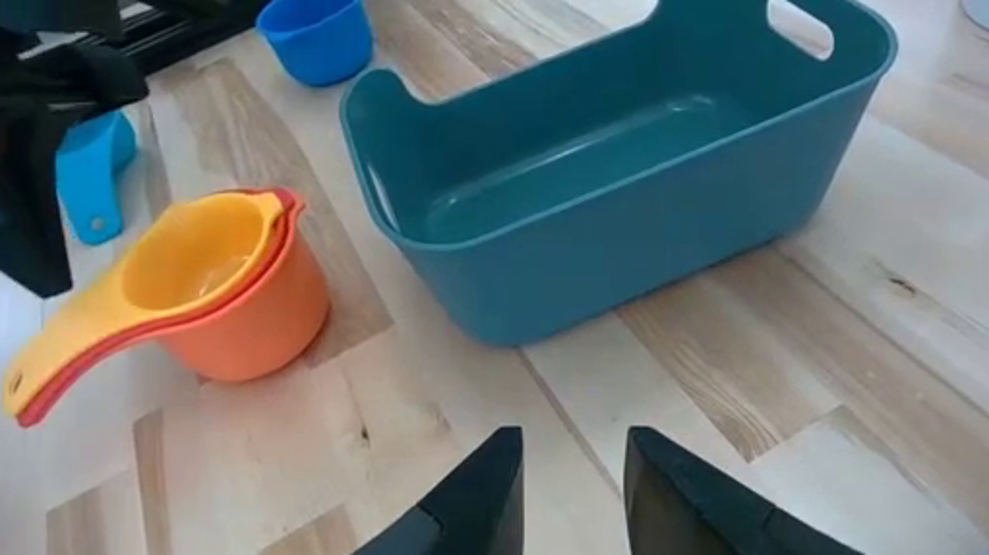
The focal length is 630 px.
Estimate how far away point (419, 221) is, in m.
0.324
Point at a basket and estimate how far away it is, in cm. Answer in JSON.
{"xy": [705, 95], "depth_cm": 34.2}
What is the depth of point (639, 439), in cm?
9.9
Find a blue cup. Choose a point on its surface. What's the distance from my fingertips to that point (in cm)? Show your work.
Where the fingertips would meet: at (578, 455), depth ~ 10.9 cm
Blue cup: at (312, 28), depth ~ 42.3 cm
Ahead = object depth - fingertip depth = 42.3 - 10.9 = 31.4 cm
Right of the fingertips ~ -14.9 cm
Down from the fingertips ~ -23.5 cm
Distance = sqrt(ahead**2 + right**2 + down**2) = sqrt(31.4**2 + (-14.9)**2 + (-23.5)**2) = 42.0 cm
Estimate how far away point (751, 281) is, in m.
0.274
